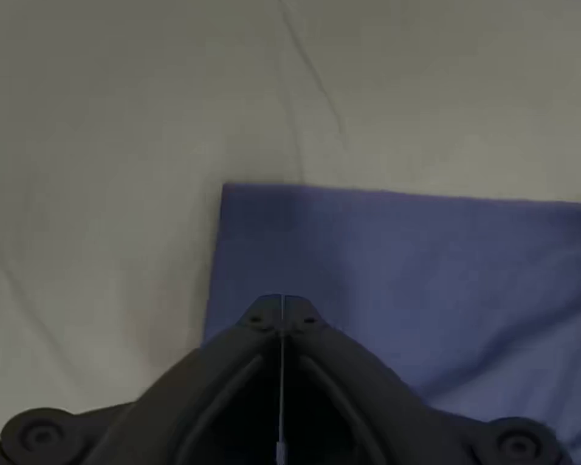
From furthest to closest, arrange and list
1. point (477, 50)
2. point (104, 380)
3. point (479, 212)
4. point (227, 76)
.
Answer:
point (477, 50), point (227, 76), point (479, 212), point (104, 380)

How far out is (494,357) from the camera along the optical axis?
0.570 ft

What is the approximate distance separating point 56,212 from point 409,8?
408mm

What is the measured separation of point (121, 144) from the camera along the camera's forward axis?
8.23 inches

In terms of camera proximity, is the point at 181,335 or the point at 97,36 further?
the point at 97,36

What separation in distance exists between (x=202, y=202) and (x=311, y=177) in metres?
0.068

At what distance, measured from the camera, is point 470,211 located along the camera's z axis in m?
0.209

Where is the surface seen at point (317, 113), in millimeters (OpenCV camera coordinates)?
(20, -84, 234)

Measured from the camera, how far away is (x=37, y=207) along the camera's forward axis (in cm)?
18.5

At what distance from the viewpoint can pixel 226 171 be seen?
0.208 metres

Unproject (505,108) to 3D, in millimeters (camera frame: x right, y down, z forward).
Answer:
(198, -103, 261)

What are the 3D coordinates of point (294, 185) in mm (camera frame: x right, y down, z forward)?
(2, -28, 206)

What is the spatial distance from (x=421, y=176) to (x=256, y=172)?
0.358 ft

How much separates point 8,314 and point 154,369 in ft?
0.315

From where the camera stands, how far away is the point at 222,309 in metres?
0.173

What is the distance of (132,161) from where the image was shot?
0.205 metres

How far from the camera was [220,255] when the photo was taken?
18.5 centimetres

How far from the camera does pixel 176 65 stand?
0.246 metres

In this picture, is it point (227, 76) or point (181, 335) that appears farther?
point (227, 76)

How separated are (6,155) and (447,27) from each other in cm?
45.0

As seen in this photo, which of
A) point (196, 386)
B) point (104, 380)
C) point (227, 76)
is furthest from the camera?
point (227, 76)

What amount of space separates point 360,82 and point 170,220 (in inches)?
7.08

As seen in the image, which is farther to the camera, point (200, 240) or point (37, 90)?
point (37, 90)
